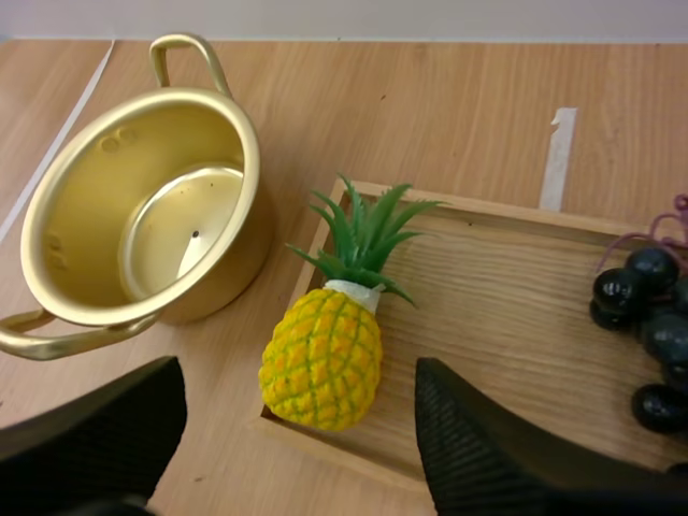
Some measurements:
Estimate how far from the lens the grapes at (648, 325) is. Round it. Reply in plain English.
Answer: From the viewpoint of this photo, the grapes at (648, 325) is 16 centimetres away.
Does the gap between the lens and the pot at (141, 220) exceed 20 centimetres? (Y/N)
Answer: Y
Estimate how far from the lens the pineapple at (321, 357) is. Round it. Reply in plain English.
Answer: In this image, the depth of the pineapple at (321, 357) is roughly 19 centimetres.
